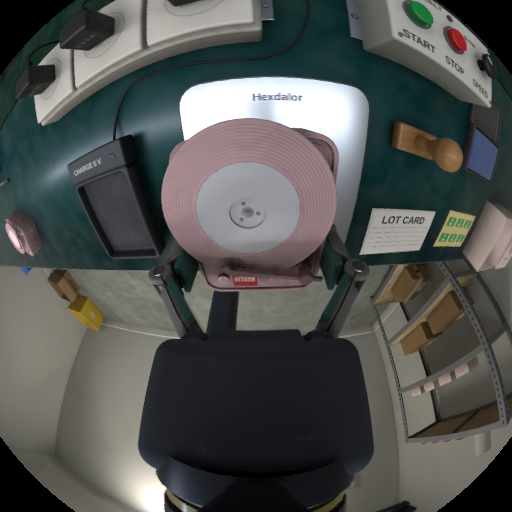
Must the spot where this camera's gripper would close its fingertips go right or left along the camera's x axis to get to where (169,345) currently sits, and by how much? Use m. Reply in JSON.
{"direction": "left", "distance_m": 0.030}

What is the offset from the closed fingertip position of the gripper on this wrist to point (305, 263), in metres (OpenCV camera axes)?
(0.031, 0.017, -0.015)

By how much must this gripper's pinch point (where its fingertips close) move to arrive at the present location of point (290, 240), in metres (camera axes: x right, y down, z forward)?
(0.017, 0.004, -0.033)

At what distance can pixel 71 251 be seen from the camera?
10.05 inches

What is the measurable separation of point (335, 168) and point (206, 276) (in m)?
0.112

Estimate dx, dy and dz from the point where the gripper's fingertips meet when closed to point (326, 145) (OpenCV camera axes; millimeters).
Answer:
(32, -41, -60)

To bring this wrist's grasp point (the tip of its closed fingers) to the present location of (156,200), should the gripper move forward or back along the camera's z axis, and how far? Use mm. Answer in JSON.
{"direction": "forward", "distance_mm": 62}

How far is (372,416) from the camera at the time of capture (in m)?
1.221

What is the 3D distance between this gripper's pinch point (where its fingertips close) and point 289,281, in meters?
0.039

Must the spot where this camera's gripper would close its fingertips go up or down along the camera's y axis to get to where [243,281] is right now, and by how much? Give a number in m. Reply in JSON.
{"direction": "down", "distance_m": 0.031}

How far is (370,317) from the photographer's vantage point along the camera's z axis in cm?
191.6

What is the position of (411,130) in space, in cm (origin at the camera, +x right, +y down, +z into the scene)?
(15.8, -12.7, 11.4)

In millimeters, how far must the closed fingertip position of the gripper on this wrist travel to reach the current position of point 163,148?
140

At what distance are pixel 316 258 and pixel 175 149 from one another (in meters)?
0.108

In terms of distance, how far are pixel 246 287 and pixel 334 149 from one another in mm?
113

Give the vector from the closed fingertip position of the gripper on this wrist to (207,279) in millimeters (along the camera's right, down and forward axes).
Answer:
(-39, 30, 4)

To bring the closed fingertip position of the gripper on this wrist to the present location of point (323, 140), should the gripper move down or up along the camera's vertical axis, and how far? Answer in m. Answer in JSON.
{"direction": "up", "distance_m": 0.042}

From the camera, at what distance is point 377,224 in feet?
0.691

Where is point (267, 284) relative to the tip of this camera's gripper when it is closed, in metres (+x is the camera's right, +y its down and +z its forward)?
(0.007, 0.034, 0.005)

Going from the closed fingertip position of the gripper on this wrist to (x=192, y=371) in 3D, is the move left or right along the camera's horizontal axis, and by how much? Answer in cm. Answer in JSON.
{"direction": "left", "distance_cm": 2.0}
